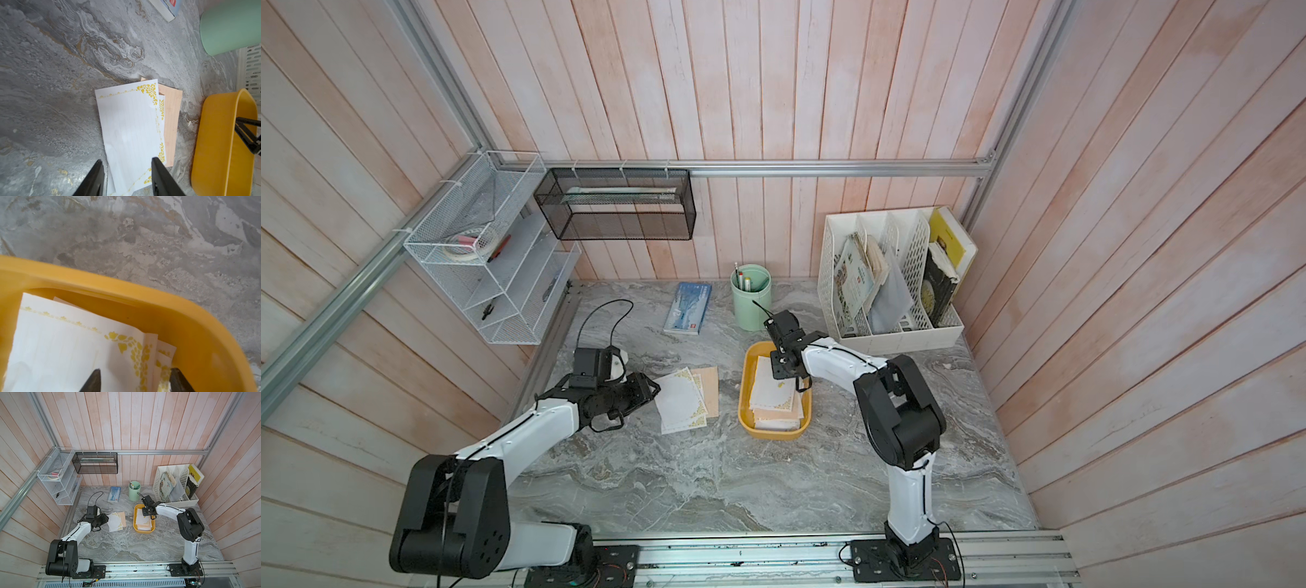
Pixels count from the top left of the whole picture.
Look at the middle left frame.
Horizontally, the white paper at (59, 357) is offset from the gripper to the left.
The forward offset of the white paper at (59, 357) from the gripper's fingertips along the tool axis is 0.6 in.
